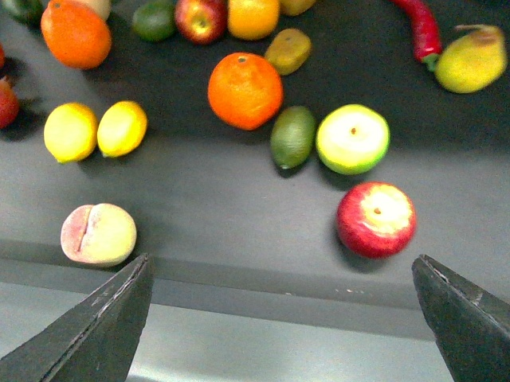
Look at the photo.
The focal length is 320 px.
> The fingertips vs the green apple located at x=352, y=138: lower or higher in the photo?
lower
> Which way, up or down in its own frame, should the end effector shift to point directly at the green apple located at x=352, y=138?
down
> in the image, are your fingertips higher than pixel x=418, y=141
no
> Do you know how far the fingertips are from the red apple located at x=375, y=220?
25.3 cm
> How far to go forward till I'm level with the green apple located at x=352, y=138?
27.6 cm
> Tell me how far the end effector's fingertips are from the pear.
44.4 cm
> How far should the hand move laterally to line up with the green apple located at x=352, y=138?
right: 10.4 cm
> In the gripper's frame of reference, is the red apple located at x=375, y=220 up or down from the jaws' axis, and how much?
down: 11.6 cm
